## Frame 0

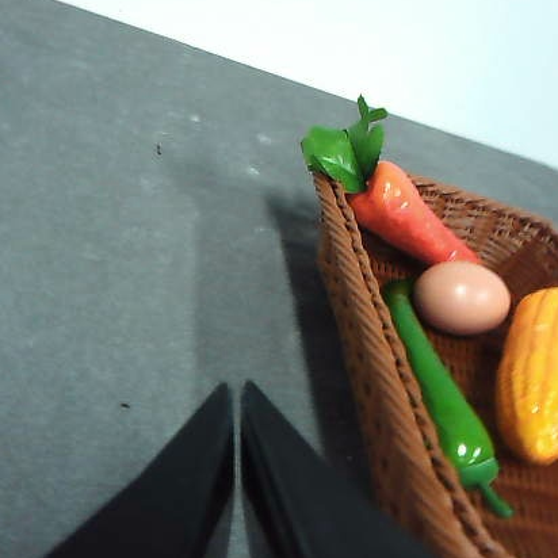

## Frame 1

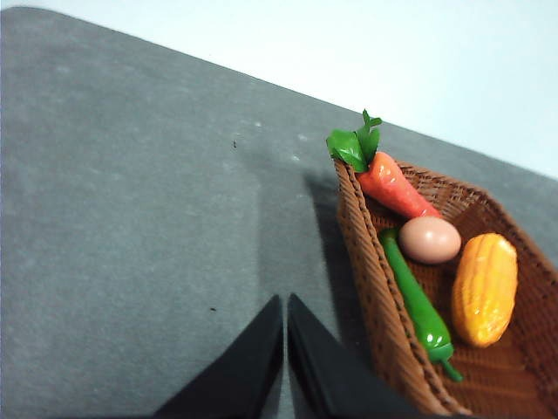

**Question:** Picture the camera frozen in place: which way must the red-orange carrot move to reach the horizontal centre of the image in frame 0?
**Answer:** left

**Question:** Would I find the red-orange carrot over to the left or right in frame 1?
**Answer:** right

